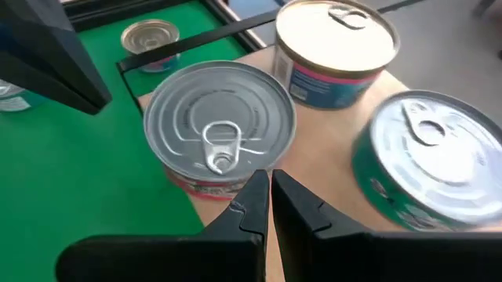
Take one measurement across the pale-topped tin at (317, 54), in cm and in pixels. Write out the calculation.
Physical span ≈ 7.9 cm
Edges: (275, 54), (395, 54)
Span in pixels = 395 - 275 = 120 px
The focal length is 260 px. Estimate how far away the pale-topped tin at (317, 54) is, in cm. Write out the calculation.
Depth = focal length · physical span / span in pixels = 260 · 7.9 / 120 = 17.1 cm
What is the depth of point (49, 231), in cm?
27.2
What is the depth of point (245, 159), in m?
0.131
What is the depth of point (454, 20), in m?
2.074
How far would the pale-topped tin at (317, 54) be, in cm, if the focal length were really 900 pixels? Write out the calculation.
Depth = focal length · physical span / span in pixels = 900 · 7.9 / 120 = 59.2 cm
